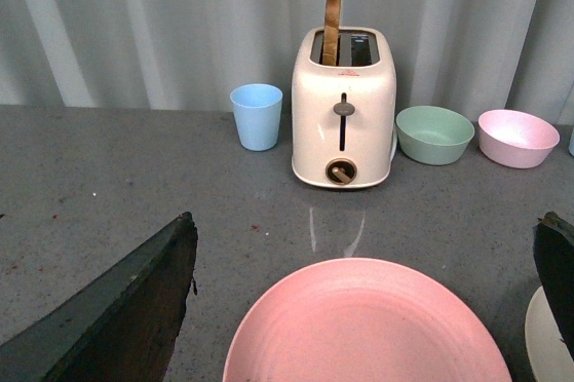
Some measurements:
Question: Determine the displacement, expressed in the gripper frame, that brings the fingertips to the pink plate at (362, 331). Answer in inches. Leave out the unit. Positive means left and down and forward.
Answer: (-1.0, 11.0, 6.6)

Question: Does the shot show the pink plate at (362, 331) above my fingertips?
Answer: no

